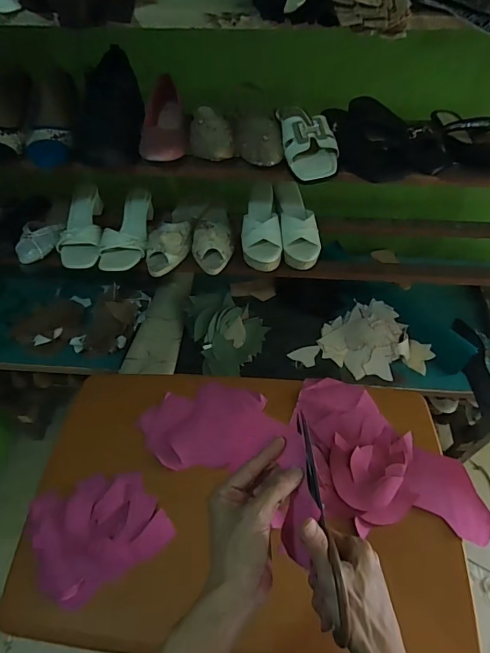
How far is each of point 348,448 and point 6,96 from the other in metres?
0.87

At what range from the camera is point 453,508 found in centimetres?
71.3

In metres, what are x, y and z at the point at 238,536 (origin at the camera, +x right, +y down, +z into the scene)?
(-0.005, 0.185, 0.366)

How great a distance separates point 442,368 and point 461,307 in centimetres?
18.8

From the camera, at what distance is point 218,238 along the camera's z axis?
856 mm

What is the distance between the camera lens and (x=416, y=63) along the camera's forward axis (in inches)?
33.95

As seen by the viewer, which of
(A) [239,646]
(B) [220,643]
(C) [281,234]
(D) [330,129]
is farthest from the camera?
(C) [281,234]

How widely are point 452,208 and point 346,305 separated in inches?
16.13

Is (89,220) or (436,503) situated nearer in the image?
(436,503)

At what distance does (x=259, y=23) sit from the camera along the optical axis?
0.55 meters

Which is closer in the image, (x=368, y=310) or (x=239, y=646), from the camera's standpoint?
(x=239, y=646)

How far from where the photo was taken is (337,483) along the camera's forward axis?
741 millimetres

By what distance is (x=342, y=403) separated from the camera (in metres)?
0.83

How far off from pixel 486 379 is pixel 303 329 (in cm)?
44.4

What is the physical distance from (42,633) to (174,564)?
0.22 metres

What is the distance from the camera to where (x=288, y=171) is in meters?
0.69

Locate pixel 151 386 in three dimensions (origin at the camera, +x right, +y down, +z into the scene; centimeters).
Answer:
(-19.9, 12.8, 88.3)

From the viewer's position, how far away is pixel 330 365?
1.00 m

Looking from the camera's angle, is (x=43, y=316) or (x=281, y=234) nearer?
(x=281, y=234)

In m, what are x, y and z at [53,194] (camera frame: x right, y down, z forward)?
(-0.466, -0.322, 1.015)

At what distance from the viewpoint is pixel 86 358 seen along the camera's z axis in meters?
1.02

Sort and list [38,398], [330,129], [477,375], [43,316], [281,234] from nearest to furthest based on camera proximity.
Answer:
[330,129] < [281,234] < [477,375] < [43,316] < [38,398]

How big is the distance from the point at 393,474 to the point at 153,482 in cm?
43.1
